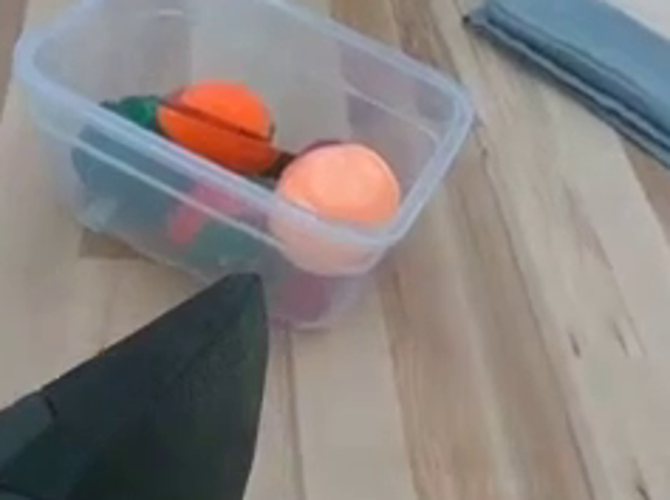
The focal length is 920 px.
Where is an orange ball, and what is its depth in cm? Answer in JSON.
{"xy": [216, 114], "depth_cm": 38.4}
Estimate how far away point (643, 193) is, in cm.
54.5
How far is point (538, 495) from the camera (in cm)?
37.6
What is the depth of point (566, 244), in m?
0.49
